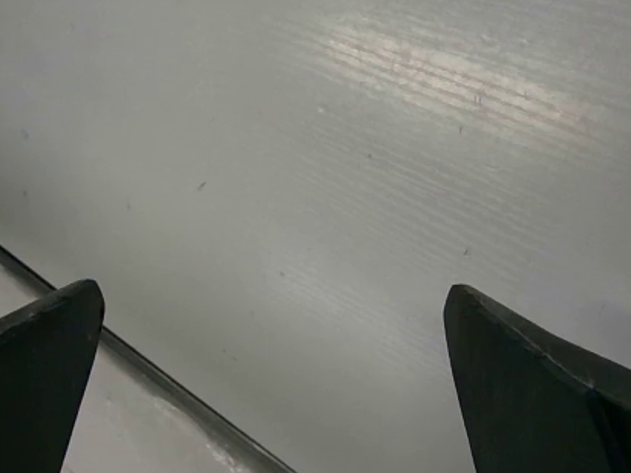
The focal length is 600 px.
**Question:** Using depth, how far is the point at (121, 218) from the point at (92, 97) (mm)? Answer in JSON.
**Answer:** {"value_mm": 78}

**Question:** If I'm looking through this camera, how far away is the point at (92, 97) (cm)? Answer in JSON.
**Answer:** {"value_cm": 36.2}

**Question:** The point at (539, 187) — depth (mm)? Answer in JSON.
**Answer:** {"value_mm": 232}

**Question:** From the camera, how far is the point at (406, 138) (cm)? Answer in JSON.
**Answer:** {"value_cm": 25.9}

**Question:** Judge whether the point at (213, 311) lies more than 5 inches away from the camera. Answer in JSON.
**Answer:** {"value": true}

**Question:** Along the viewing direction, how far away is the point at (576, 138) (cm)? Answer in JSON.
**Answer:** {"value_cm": 22.4}

